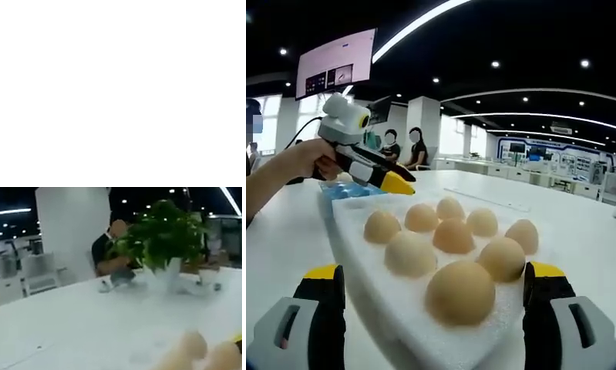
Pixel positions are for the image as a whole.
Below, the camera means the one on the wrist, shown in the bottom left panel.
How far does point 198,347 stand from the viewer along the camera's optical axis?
224 millimetres

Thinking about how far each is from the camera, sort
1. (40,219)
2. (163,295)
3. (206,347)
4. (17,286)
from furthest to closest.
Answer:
1. (40,219)
2. (17,286)
3. (163,295)
4. (206,347)

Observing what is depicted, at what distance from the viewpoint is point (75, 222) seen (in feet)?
10.405

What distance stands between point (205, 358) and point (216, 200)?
5481 mm

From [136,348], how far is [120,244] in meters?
0.556

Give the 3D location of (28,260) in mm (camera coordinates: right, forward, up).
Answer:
(-1390, 2726, 338)

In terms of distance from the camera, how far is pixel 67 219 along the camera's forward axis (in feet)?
10.214

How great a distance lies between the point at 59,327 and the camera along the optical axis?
1.446 feet

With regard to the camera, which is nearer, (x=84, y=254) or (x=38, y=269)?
(x=38, y=269)

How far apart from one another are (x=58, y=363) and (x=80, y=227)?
3.175 metres

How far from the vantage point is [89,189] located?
11.091 feet

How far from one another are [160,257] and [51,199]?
3.352 meters

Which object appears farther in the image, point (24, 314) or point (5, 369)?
point (24, 314)

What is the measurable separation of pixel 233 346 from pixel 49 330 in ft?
1.293

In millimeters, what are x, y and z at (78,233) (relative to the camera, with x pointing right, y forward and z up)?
(-692, 3204, 801)

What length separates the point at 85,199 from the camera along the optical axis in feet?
10.903

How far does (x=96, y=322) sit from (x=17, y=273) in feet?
9.523

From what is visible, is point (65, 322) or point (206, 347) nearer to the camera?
point (206, 347)

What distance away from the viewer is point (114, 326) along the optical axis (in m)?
0.422

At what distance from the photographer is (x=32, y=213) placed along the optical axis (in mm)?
4575

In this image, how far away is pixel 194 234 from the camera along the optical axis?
65.2cm

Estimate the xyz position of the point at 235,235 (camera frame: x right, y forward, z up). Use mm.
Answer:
(3350, 4862, 1457)

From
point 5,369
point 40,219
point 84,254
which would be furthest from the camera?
point 40,219
